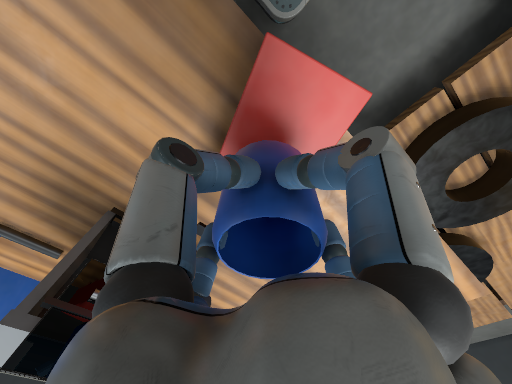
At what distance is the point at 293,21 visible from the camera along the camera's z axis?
82.9 cm

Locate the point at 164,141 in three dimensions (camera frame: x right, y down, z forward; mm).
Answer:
(-36, -20, 83)

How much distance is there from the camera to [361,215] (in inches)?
2.41

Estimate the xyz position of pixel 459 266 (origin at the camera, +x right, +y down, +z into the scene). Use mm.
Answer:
(440, 161, 452)

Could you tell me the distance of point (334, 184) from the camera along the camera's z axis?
96 mm

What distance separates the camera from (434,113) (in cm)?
84.0

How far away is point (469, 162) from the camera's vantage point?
0.955 meters

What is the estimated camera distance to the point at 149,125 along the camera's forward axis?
297mm

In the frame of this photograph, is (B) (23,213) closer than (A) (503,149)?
Yes

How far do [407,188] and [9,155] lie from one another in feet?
1.694

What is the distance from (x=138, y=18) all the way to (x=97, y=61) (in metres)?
0.075

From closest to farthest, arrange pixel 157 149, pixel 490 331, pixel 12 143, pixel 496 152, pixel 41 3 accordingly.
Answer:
pixel 157 149 < pixel 41 3 < pixel 12 143 < pixel 496 152 < pixel 490 331

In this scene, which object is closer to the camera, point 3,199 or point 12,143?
point 12,143

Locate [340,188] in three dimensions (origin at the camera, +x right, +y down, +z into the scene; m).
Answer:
(0.039, -0.002, 0.097)

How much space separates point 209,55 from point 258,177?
194 mm

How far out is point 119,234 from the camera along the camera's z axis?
59mm

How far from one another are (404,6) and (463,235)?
1.222m

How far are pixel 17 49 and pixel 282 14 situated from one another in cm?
63.9

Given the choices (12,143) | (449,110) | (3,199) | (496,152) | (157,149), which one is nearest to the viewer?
(157,149)

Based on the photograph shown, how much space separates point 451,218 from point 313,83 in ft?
4.048

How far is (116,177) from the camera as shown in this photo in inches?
13.74

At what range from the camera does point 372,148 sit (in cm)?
7.6
